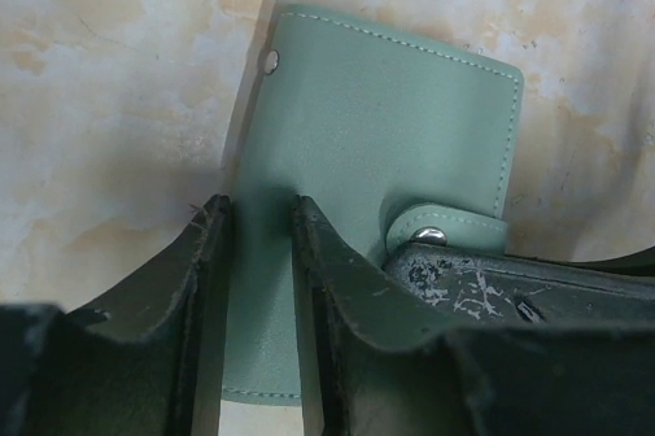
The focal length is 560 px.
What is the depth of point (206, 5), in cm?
14.5
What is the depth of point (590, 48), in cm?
22.0
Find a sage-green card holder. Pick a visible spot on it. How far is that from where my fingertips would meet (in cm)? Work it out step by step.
Where the fingertips would meet: pixel (259, 210), depth ≈ 14.9 cm
Sage-green card holder: pixel (381, 134), depth ≈ 15.3 cm
Ahead = object depth - fingertip depth = 15.3 - 14.9 = 0.4 cm
Right of the fingertips ≈ 3.3 cm
Down from the fingertips ≈ -2.0 cm
Distance = √(ahead² + right² + down²) = √(0.4² + 3.3² + (-2.0)²) = 3.9 cm
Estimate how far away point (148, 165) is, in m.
0.143
